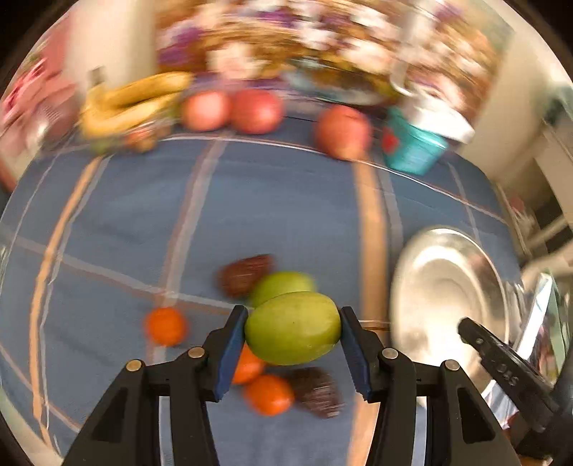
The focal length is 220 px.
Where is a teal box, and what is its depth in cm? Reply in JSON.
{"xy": [410, 149], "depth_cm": 25.2}
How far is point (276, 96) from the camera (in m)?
0.254
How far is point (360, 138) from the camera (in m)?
0.243
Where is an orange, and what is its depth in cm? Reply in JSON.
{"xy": [269, 394], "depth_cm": 13.7}
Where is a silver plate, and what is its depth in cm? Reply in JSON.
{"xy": [446, 280], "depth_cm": 23.0}
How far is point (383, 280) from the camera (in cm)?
21.5
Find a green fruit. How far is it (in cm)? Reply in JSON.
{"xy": [295, 327], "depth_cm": 9.5}
